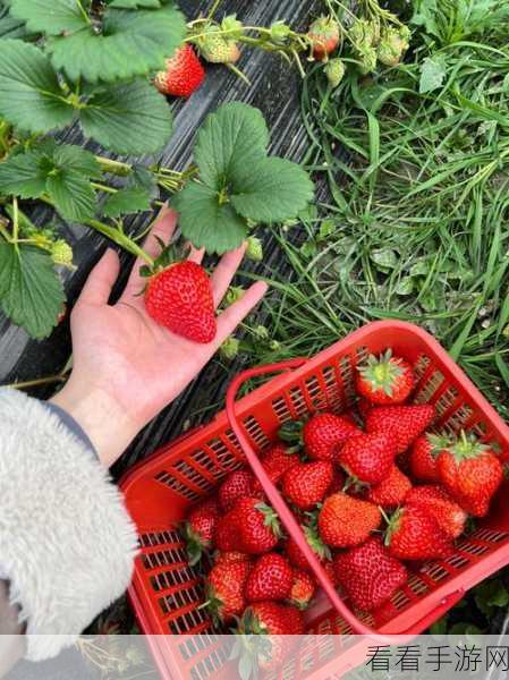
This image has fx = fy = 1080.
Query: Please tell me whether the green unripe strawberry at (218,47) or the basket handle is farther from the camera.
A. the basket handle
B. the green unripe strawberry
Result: B
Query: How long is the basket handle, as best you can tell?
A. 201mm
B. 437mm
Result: A
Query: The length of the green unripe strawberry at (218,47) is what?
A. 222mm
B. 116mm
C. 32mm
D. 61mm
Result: C
